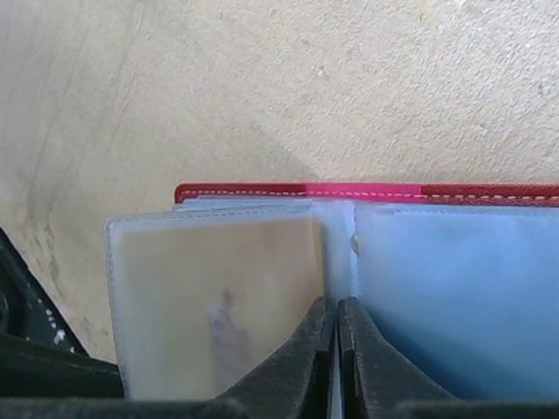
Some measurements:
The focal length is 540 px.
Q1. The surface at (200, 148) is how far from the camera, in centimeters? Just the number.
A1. 19.7

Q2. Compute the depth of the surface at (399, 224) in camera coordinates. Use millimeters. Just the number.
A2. 123

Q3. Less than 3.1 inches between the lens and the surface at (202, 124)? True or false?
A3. False.

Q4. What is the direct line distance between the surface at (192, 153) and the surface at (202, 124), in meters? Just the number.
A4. 0.012

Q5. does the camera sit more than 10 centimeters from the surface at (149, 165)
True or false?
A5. True.

